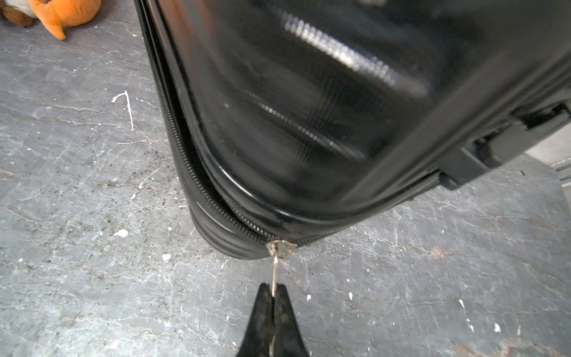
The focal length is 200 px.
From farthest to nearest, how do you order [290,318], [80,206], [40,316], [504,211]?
[504,211] > [80,206] > [40,316] > [290,318]

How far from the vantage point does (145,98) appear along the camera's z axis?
0.286 metres

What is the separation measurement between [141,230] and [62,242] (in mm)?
67

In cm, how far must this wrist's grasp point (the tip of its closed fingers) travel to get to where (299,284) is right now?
14.1

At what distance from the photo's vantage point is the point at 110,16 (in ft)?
1.134

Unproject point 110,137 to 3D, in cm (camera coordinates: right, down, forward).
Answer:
(-20.8, -4.8, 25.0)

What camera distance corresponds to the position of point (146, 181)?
0.235 metres

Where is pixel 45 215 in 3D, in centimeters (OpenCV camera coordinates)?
(-23.2, 3.5, 20.0)

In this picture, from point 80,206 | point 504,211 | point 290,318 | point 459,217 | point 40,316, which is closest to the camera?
point 290,318

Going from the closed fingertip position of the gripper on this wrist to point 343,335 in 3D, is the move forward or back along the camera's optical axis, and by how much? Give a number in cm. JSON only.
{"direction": "forward", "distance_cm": 11.3}

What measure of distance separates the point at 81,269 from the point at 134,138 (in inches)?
5.70

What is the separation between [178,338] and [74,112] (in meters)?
0.283

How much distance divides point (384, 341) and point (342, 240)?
103 mm

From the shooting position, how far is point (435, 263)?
0.268 meters

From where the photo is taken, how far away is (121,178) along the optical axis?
231 millimetres

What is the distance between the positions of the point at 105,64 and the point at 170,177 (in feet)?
0.693

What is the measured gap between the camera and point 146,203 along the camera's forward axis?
0.737 feet

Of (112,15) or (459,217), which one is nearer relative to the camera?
(459,217)

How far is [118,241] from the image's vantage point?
0.203 meters

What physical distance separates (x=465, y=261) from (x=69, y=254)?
0.470m

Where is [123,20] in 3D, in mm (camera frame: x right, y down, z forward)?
(-267, -257, 349)

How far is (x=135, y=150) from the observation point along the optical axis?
0.250m

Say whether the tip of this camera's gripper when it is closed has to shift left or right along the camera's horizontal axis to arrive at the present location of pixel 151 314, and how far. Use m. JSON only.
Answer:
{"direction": "left", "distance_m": 0.115}

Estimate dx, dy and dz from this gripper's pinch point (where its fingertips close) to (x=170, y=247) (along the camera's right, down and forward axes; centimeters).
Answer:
(-11.2, 1.7, 11.5)

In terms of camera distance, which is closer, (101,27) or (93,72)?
(93,72)

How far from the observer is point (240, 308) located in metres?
0.199

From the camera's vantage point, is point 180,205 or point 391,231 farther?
point 391,231
